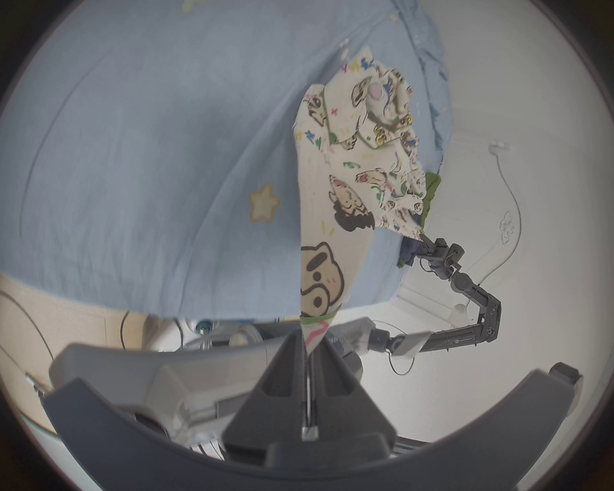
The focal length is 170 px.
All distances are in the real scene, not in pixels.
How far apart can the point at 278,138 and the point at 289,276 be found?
16.0 centimetres

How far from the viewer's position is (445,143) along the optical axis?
2.156ft

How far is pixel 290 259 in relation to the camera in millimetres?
206

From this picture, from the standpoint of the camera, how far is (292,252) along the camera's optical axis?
20.5cm

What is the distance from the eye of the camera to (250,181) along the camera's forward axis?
137mm

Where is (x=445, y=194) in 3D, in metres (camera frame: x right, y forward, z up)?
(0.937, 0.890, 0.345)

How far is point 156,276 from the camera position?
10.2 cm

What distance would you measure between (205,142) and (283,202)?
0.306ft

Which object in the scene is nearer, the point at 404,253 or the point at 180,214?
the point at 180,214

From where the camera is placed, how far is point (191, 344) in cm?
33.2

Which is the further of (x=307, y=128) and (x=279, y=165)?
(x=279, y=165)

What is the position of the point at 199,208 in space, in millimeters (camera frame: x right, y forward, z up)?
(-83, 113, 29)

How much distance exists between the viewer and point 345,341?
0.337 meters

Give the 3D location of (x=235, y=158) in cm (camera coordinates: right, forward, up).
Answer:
(-5.8, 12.0, 7.1)

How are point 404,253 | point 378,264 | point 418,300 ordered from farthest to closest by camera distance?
point 418,300 → point 404,253 → point 378,264

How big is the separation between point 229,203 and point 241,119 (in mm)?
71

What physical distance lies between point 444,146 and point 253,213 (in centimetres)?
110.5

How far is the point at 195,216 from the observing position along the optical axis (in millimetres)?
113

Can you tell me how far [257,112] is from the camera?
0.116 meters

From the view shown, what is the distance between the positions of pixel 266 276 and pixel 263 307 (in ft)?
0.146

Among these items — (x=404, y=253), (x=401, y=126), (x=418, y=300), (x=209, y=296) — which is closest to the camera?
(x=209, y=296)

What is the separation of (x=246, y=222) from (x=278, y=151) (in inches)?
2.92

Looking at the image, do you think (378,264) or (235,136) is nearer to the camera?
(235,136)
